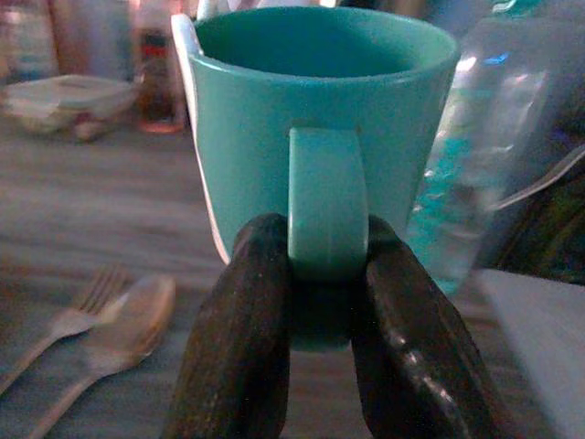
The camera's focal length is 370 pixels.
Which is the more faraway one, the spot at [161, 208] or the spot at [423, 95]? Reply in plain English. Given the spot at [161, 208] and the spot at [423, 95], the farther one from the lens is the spot at [161, 208].
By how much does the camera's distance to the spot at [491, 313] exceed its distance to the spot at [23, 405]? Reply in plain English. Behind the spot at [23, 405], at a greater camera distance, sits the spot at [491, 313], by 11.9 centimetres.
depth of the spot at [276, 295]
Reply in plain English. Seen from the camera, the spot at [276, 295] lies at a depth of 6.3 centimetres.
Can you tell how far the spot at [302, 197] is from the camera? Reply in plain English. The distance from the camera to the spot at [302, 197] is 7.1 centimetres.
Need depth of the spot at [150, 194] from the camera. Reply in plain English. The range from the camera to the spot at [150, 194] is 39.8 centimetres.
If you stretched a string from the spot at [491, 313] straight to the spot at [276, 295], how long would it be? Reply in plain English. The spot at [491, 313] and the spot at [276, 295] sit about 30.0 centimetres from each other.
